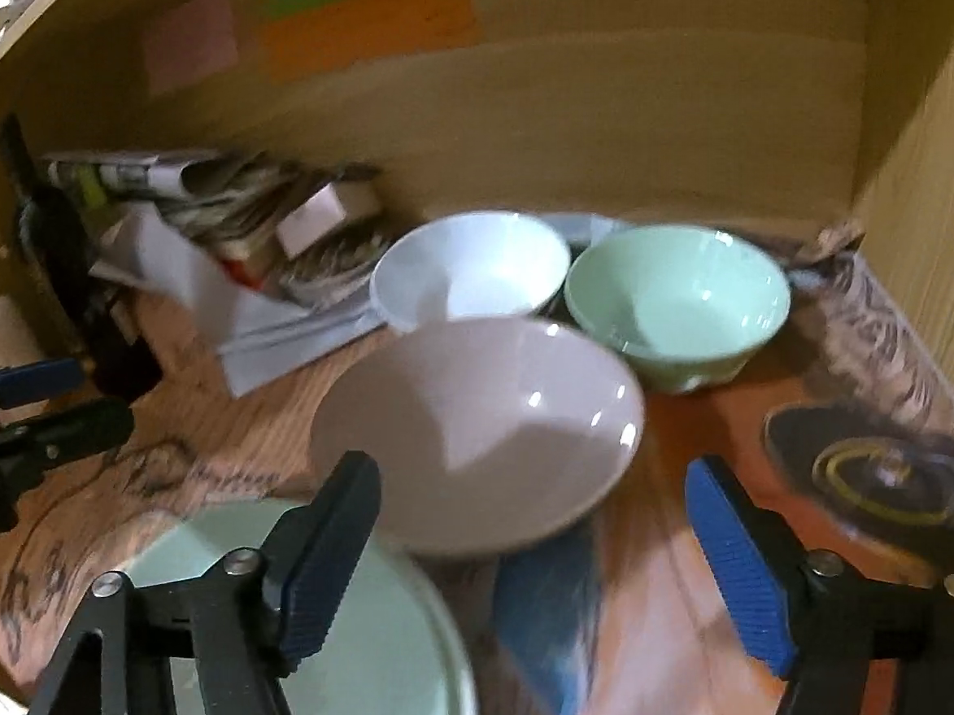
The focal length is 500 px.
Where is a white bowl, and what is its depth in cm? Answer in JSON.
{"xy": [471, 268], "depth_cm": 41.0}
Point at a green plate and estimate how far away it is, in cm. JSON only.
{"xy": [356, 675], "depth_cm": 15.9}
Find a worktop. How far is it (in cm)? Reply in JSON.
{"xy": [675, 611], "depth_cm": 18.2}
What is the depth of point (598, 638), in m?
0.179
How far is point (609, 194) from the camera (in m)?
0.414
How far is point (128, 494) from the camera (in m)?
0.260
